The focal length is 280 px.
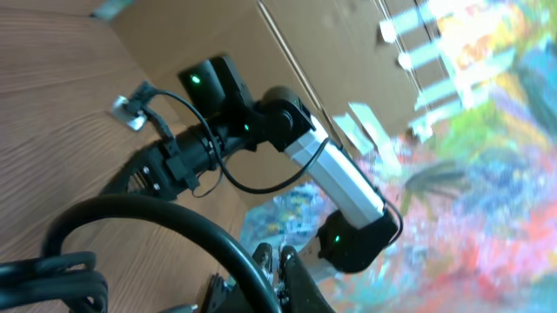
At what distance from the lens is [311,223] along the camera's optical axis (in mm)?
1168

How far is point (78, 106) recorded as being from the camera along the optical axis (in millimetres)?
625

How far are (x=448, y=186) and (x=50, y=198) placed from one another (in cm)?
120.2

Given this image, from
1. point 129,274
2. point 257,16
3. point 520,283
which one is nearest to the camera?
point 129,274

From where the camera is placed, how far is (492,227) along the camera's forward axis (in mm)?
1144

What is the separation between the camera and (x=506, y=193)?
3.544ft

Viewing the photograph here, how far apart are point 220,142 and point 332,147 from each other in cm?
15.3

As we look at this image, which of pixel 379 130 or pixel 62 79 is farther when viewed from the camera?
pixel 379 130

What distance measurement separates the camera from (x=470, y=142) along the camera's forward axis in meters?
1.004

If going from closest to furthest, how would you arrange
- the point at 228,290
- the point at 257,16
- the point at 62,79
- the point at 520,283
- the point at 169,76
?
the point at 62,79, the point at 228,290, the point at 257,16, the point at 169,76, the point at 520,283

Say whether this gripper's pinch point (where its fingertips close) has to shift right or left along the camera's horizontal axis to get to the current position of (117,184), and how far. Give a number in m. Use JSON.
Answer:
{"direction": "left", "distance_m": 0.175}

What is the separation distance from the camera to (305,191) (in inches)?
43.83

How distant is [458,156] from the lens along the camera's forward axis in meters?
1.028

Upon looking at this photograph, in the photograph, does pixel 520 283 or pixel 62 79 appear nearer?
pixel 62 79

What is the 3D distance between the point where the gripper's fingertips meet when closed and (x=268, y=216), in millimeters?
1091

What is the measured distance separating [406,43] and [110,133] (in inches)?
34.48

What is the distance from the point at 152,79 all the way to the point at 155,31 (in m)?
0.153

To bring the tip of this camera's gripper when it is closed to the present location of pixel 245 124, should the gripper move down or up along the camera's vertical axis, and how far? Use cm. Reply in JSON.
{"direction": "up", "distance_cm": 7.5}

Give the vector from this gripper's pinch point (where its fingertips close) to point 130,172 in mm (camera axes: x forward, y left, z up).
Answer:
(210, 161, 17)

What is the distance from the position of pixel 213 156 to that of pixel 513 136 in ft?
3.638

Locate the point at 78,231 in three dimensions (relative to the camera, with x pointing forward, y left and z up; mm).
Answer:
(490, 351, -131)

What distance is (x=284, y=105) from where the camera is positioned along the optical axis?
350 mm

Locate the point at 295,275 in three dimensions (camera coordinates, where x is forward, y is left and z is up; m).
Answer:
(0.070, -0.004, -0.029)

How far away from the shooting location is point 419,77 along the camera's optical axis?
3.012 ft

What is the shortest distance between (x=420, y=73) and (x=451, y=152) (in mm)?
324

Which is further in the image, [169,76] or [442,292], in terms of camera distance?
[442,292]

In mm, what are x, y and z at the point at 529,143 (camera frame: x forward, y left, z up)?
(997, -891, 47)
